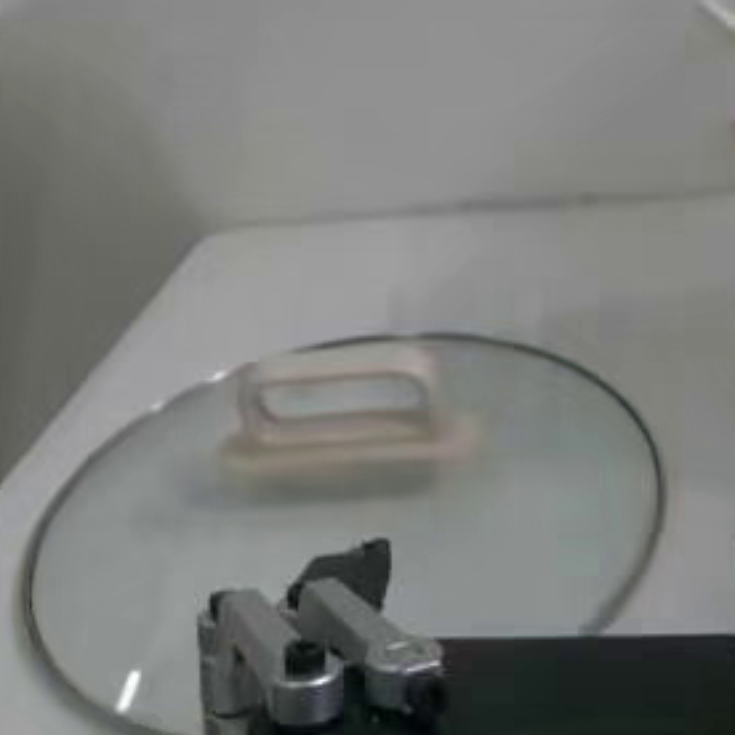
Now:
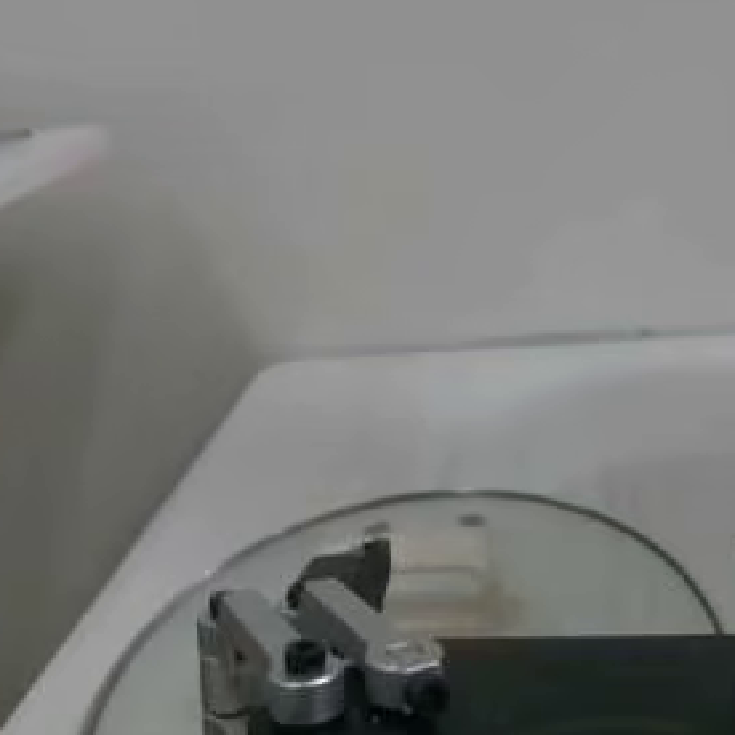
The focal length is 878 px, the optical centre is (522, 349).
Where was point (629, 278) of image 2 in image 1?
[571, 138]
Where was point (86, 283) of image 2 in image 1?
[14, 148]
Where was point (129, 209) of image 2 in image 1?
[55, 67]
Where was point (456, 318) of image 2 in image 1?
[398, 181]
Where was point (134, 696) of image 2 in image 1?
[82, 516]
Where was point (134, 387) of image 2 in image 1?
[71, 258]
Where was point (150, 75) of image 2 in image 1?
out of view
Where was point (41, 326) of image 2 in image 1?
out of view
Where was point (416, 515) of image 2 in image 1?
[360, 355]
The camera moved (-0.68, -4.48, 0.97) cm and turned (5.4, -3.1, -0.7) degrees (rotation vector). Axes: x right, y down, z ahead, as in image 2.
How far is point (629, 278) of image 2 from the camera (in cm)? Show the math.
Match in image 1: (571, 138)
Lens distortion: small
Corrected for the turn = (571, 138) rotated by (-5.4, 3.1, 0.7) degrees = (620, 224)
Disparity in y = 224 - 278 = -54 px
Pixels from centre = 224 - 349 = -125 px
Depth = (focal length * move down - pixels from centre * move ahead) / disparity = (878 * (-4.48) - (-125) * 0.97) / (-54) = (-3933.44 - (-121.25)) / (-54) = -3812.19 / (-54) = 70.6 cm
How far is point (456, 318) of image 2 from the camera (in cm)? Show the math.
Match in image 1: (398, 181)
Lens distortion: small
Corrected for the turn = (398, 181) rotated by (-5.4, 3.1, 0.7) degrees = (449, 265)
Disparity in y = 265 - 318 = -53 px
Pixels from centre = 265 - 349 = -84 px
Depth = (focal length * move down - pixels from centre * move ahead) / disparity = (878 * (-4.48) - (-84) * 0.97) / (-53) = (-3933.44 - (-81.48)) / (-53) = -3851.96 / (-53) = 72.7 cm
